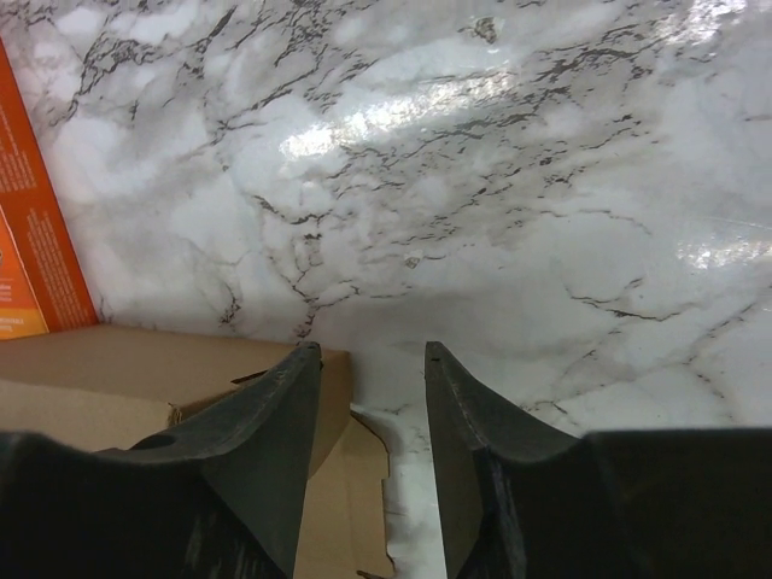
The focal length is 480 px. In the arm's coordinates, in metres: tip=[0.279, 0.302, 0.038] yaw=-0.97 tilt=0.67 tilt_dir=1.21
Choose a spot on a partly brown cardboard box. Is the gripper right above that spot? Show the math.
Partly brown cardboard box: at (103, 386)
Spot straight below the gripper: (396, 329)
Offset right in the image ≈ -0.057 m
Offset up in the image ≈ 0.002 m
Image right, in the arm's axes = (cos(yaw), sin(yaw)) = (cos(-0.97), sin(-0.97)) = (0.565, -0.825)
Image up, in the arm's axes = (-sin(yaw), cos(yaw)) = (0.825, 0.565)
Move = offset right × image right + offset up × image up = -0.057 × (0.565, -0.825) + 0.002 × (0.825, 0.565) = (-0.031, 0.048) m
Target = tip + move = (0.279, 0.302) + (-0.031, 0.048) = (0.248, 0.350) m
Distance to move = √((-0.031)² + 0.048²) = 0.057 m
Lined up (within 0.02 m)? 0.057 ≥ 0.02, so no
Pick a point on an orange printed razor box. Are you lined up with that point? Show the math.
Orange printed razor box: at (44, 292)
Spot straight below the gripper: (396, 329)
Offset right in the image ≈ -0.156 m
Offset up in the image ≈ 0.001 m
Image right, in the arm's axes = (cos(yaw), sin(yaw)) = (cos(-0.97), sin(-0.97)) = (0.565, -0.825)
Image up, in the arm's axes = (-sin(yaw), cos(yaw)) = (0.825, 0.565)
Move = offset right × image right + offset up × image up = -0.156 × (0.565, -0.825) + 0.001 × (0.825, 0.565) = (-0.087, 0.129) m
Target = tip + move = (0.279, 0.302) + (-0.087, 0.129) = (0.192, 0.431) m
Distance to move = √((-0.087)² + 0.129²) = 0.156 m
Lined up (within 0.02 m)? 0.156 ≥ 0.02, so no
